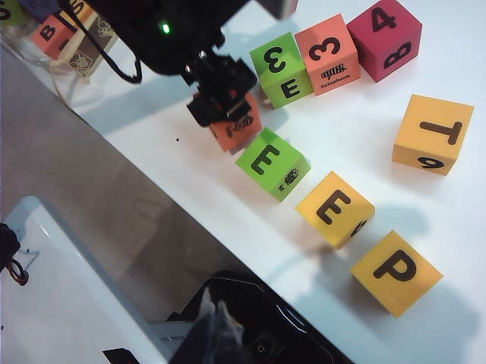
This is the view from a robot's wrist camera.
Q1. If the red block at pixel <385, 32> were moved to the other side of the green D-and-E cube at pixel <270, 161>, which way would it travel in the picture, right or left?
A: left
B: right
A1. A: left

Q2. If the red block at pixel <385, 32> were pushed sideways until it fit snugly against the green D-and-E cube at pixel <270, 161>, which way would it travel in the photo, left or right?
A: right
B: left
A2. B: left

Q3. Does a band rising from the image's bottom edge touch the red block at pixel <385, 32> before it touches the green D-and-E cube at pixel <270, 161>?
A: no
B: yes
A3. A: no

